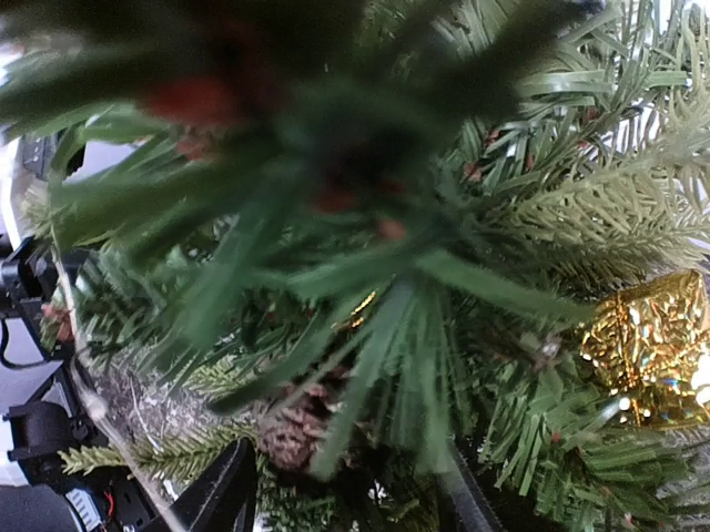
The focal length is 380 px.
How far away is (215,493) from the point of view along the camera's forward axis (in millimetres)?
66

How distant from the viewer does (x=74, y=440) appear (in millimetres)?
296

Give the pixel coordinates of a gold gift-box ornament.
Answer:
(657, 346)

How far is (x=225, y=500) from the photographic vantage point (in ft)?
0.23

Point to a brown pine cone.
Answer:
(290,435)

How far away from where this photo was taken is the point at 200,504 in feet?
0.20

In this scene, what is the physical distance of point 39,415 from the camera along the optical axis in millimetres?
284

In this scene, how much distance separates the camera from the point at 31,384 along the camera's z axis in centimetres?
44.3

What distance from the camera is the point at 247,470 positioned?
0.283 feet
